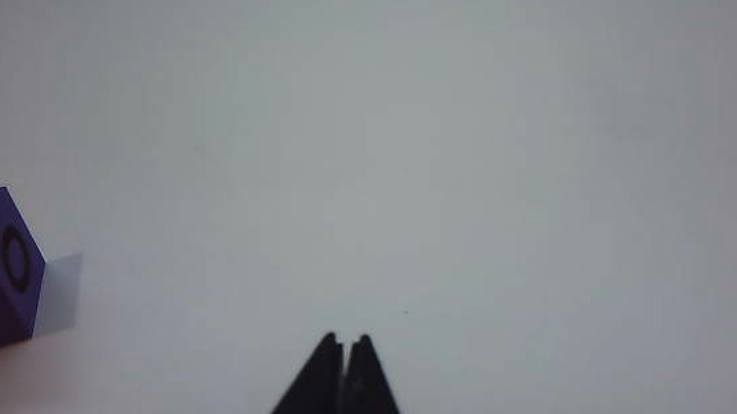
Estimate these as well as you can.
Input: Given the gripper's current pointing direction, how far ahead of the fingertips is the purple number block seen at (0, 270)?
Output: about 11.9 centimeters
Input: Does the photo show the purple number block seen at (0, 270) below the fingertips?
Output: no
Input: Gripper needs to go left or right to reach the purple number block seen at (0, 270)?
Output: left
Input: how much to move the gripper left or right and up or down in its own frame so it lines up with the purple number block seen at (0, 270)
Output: left: 16.3 centimeters, down: 10.3 centimeters
